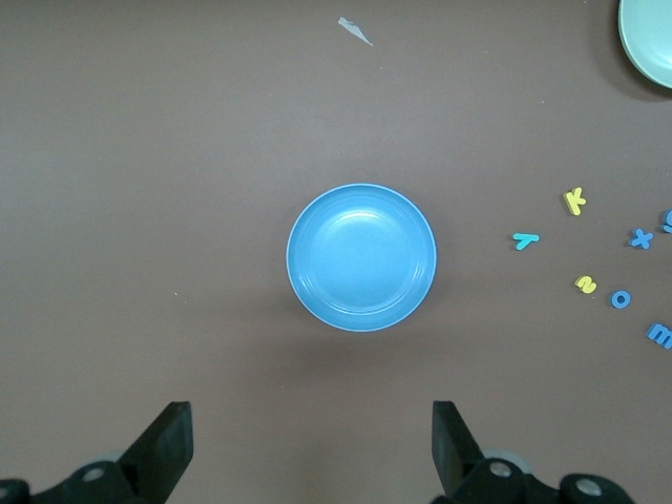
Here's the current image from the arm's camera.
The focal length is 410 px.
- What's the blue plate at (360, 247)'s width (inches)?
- 7.7 in wide.
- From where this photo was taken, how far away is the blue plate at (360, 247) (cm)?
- Maybe 55.3 cm.
